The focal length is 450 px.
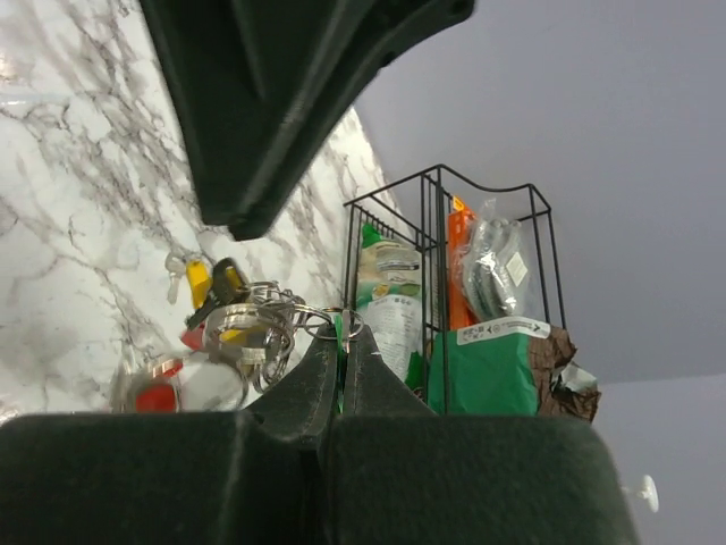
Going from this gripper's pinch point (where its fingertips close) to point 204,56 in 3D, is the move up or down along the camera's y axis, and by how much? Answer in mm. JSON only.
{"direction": "up", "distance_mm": 79}

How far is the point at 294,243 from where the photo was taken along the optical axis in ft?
1.92

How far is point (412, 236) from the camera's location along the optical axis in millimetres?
803

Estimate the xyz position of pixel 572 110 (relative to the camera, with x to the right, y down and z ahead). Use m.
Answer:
(0.284, -0.226, 0.609)

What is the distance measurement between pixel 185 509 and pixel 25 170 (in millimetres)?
454

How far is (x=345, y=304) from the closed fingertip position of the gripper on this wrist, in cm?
47.6

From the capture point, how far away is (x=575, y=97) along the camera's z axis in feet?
1.97

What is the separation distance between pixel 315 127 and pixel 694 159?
24.03 inches

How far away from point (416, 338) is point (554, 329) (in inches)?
6.43

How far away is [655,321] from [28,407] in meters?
0.76

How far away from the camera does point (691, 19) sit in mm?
513

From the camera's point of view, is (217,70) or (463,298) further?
(463,298)

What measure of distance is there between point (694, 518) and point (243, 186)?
22.86 inches

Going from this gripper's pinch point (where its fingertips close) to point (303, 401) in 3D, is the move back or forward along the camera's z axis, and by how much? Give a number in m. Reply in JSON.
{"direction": "back", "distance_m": 0.065}

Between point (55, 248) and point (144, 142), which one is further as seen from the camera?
point (144, 142)

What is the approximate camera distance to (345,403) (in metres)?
0.08

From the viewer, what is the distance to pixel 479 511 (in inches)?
1.15

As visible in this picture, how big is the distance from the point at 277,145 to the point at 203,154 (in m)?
0.02

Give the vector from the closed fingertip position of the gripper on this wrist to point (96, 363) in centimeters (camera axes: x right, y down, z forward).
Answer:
(-22.5, 5.7, 23.0)

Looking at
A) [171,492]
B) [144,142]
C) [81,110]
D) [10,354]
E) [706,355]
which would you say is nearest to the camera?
[171,492]

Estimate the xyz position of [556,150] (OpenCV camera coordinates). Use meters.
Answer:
(0.275, -0.179, 0.639)

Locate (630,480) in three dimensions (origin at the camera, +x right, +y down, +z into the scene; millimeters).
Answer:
(323, 252, 538)

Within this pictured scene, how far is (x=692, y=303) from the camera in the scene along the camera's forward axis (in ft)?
2.04

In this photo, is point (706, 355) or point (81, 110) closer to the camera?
point (81, 110)

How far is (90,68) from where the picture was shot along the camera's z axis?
43.6cm

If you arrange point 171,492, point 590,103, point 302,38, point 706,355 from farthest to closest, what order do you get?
1. point 706,355
2. point 590,103
3. point 302,38
4. point 171,492

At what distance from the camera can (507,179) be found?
27.17 inches
